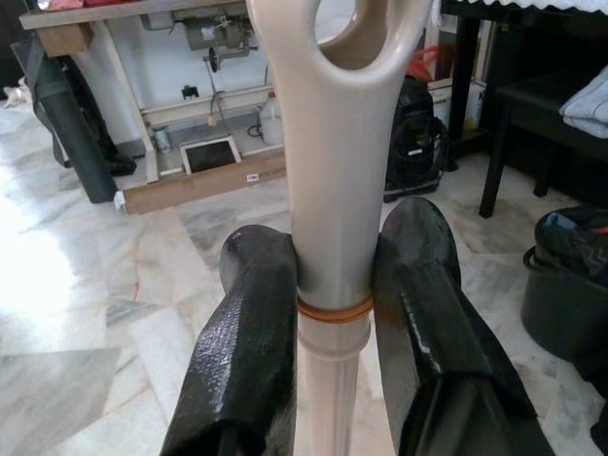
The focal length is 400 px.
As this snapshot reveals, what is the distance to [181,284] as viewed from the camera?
1247mm

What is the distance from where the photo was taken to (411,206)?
11.0cm

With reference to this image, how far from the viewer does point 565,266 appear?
0.83 metres

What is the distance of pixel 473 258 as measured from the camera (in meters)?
1.22

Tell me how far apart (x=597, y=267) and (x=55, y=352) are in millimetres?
1340

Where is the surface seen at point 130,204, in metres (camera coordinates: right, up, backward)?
(-0.679, 0.092, -1.556)

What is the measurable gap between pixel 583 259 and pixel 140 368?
1069mm

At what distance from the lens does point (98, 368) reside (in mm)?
1031

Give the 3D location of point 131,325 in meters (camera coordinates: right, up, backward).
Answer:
(-0.492, -0.278, -1.137)

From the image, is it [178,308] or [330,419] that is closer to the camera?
[330,419]

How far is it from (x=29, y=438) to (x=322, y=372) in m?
1.09

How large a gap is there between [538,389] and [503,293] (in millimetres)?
279

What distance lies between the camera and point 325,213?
82 mm

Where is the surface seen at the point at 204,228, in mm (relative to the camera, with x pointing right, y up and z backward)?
(-367, 1, -1470)

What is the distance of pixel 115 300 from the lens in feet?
4.01

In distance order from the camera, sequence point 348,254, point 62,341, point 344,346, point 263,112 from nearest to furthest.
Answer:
point 348,254 < point 344,346 < point 62,341 < point 263,112

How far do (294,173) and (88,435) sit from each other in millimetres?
1062

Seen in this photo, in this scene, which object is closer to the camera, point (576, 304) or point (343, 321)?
point (343, 321)

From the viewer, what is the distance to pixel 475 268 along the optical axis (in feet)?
3.87

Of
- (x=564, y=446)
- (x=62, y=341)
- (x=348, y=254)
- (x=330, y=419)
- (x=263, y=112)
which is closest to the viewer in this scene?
(x=348, y=254)

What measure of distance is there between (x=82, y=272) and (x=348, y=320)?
146.1 centimetres

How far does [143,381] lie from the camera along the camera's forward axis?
99.0cm

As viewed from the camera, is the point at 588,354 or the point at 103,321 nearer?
the point at 588,354
